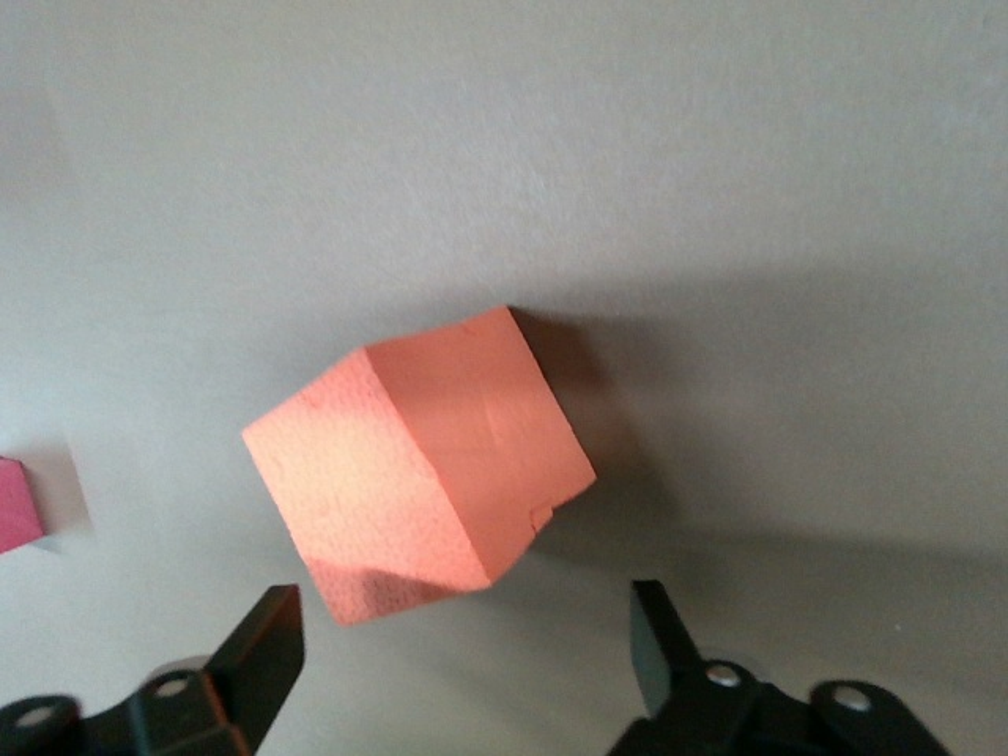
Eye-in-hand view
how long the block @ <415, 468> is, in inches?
Estimated 3.1 in.
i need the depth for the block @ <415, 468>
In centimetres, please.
Maybe 13.1 cm.
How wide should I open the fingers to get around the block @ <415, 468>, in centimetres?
5.7 cm
